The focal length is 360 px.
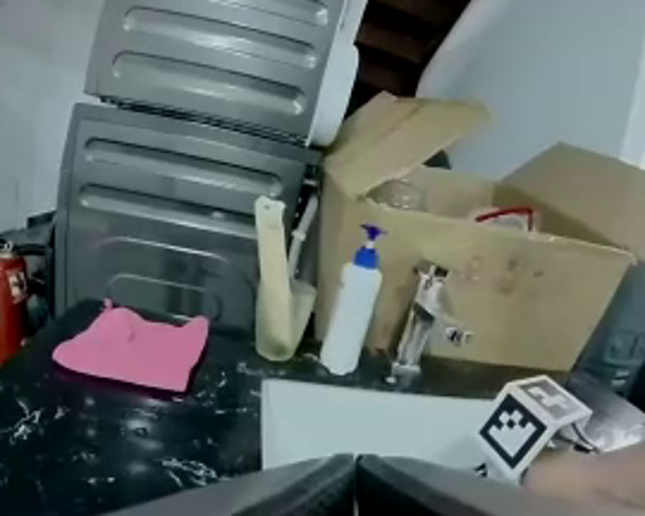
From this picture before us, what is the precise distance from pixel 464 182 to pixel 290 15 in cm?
69.6

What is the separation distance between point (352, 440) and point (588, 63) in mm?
1273

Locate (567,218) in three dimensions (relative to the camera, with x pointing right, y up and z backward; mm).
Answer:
(576, 101, -746)

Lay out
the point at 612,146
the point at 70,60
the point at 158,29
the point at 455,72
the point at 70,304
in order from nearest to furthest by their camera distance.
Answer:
the point at 158,29 → the point at 70,304 → the point at 612,146 → the point at 455,72 → the point at 70,60

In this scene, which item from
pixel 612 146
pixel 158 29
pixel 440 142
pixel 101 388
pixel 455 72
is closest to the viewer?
pixel 101 388

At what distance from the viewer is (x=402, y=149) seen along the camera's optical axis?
0.568 metres

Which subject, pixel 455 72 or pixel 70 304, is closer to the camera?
pixel 70 304

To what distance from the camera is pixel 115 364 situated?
0.348 metres

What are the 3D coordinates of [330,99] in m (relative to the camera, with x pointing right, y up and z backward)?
(0.015, 0.338, -0.735)

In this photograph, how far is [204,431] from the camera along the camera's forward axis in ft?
0.998

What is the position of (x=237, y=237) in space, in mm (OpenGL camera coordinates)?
(-176, 43, -742)

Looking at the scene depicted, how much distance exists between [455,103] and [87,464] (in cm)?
68.9

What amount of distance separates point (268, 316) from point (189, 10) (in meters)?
0.602

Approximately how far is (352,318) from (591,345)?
41.48 inches

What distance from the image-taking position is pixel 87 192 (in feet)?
2.191

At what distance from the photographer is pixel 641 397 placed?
1.163 metres

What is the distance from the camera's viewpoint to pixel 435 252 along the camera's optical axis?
1.733ft

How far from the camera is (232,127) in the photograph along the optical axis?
697 mm

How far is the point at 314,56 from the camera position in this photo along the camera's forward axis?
2.219 ft

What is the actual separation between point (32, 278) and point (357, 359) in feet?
3.841

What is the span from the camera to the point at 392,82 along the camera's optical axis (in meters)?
2.171

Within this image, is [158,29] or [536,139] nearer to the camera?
[158,29]
